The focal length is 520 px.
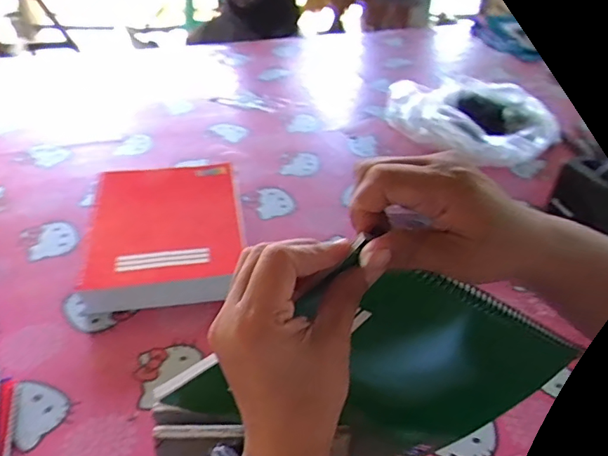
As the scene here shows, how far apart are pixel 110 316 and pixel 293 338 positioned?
44.8 cm

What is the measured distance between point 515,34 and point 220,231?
1.155 metres

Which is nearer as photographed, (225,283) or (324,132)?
(225,283)

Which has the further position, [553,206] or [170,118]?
[170,118]

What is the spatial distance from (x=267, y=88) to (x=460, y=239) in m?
0.961

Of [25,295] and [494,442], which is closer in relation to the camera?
[494,442]

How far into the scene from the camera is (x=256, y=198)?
817 millimetres

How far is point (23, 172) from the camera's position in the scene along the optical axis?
0.853 meters

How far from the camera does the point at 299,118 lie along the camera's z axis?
103.8 centimetres

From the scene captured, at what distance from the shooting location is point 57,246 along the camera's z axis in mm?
714

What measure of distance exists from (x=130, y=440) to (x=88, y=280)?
0.198 metres

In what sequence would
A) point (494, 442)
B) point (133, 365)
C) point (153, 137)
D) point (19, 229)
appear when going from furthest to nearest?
point (153, 137), point (19, 229), point (133, 365), point (494, 442)

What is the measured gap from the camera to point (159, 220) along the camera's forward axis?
72.1cm

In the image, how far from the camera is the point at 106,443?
1.645 ft

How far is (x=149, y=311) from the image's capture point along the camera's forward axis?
0.625m

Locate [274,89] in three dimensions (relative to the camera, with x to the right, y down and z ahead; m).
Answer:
(-0.064, -0.306, 1.151)

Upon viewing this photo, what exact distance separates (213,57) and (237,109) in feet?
0.929

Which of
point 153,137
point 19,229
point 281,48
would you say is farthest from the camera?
point 281,48

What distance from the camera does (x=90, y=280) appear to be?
24.10 inches

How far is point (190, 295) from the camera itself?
62.9 cm

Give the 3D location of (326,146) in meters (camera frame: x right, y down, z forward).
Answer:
(0.041, -0.148, 0.945)

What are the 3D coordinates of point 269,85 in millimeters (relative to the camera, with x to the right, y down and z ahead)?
(-78, -318, 1168)

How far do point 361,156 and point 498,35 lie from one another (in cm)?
76.3
